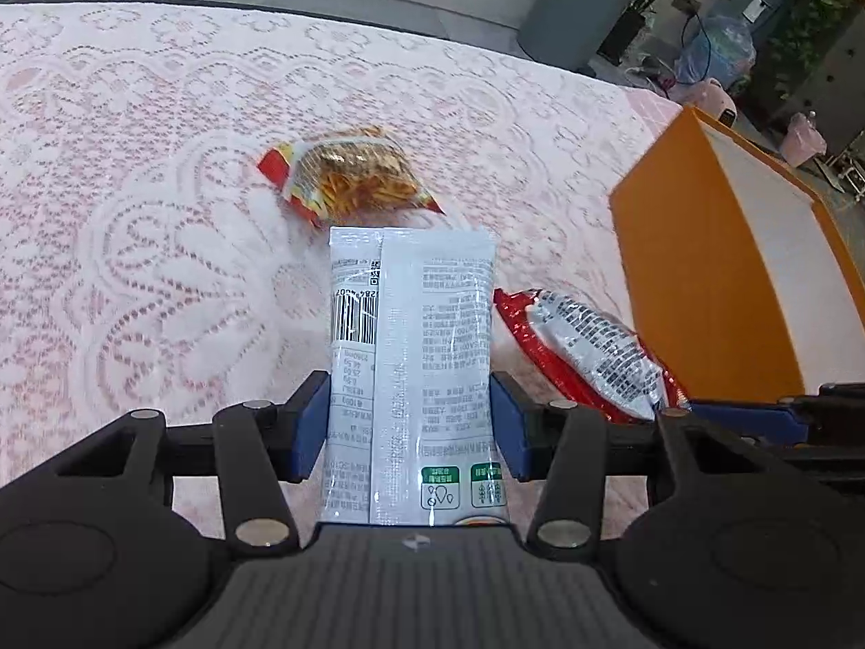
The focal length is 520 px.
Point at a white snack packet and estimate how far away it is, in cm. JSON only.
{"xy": [433, 452], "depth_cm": 13.7}
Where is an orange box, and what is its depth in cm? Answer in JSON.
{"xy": [747, 290], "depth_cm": 25.0}
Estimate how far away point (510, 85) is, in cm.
48.6
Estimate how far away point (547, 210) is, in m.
0.39
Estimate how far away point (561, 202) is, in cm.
39.9
